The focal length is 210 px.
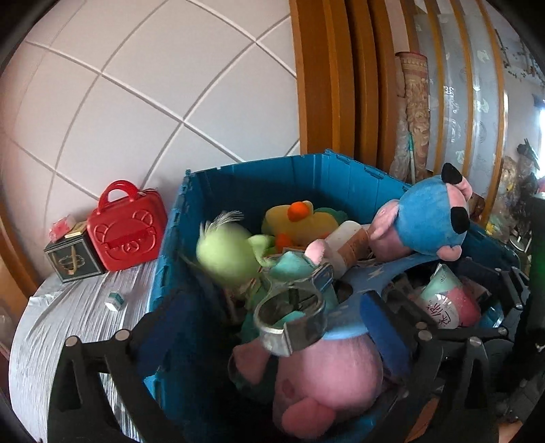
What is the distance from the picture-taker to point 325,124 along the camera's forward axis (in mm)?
712

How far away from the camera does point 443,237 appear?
0.169 m

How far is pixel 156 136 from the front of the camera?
0.619 meters

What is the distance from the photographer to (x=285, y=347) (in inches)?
3.87

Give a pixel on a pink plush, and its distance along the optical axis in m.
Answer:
(326, 381), 0.109 m

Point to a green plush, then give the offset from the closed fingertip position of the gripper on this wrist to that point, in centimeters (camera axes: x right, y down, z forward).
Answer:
(225,252), offset (-4.2, -1.4, 5.8)

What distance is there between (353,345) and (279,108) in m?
0.831

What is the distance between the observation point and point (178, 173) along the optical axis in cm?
72.0

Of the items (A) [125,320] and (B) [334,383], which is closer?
(B) [334,383]

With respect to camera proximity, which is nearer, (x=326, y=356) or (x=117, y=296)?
(x=326, y=356)

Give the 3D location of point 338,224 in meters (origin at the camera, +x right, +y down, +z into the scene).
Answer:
(0.146, -0.014, 0.443)

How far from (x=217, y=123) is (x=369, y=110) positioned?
2.013 feet

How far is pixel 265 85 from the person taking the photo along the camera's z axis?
0.664 meters

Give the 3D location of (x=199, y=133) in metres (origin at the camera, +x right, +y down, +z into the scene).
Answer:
(-0.263, -0.355, 0.679)

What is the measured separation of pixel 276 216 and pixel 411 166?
948 mm

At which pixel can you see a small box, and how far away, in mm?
(114, 300), 468 mm

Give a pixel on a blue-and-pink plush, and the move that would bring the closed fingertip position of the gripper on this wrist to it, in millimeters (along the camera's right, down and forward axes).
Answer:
(429, 221), offset (176, -44, 54)

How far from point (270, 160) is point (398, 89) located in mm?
828

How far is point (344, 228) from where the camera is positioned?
0.275 metres

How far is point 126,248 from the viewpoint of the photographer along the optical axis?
58.9cm

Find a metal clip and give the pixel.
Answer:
[297, 317]

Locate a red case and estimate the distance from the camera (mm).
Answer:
[125, 231], 567 mm

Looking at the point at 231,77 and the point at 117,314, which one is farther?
the point at 231,77
